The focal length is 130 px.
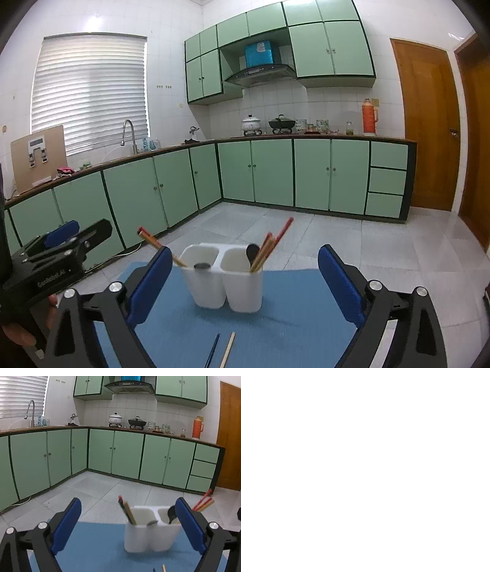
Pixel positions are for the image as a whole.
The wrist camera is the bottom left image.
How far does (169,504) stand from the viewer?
4.879ft

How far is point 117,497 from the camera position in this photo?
1.59 meters

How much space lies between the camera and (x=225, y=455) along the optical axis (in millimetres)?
1801

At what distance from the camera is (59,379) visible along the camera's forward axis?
63.78 inches

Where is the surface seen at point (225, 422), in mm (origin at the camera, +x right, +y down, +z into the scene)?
(1880, -890, 1613)

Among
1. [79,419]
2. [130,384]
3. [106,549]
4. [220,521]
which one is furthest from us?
[79,419]

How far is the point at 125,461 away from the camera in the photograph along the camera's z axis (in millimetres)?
1991

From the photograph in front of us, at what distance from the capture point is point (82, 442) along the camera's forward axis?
1987 mm

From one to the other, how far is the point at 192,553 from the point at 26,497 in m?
1.60

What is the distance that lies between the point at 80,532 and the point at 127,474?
1.70 metres

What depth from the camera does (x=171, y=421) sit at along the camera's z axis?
2018 mm

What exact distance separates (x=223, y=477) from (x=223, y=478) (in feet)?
0.05

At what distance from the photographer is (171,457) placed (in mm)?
1702

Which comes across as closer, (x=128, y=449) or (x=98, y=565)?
(x=98, y=565)

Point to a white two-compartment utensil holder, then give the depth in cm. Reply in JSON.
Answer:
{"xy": [152, 530], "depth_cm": 28.0}

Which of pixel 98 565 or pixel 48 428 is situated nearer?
pixel 98 565

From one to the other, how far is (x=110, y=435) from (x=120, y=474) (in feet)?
2.05

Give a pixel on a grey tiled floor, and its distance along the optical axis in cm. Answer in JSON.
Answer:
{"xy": [95, 487], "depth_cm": 176.2}

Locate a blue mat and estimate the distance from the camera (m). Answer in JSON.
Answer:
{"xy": [106, 563], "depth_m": 0.283}

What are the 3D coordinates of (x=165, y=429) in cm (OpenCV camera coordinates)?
(64.2, -63.2, 170.5)
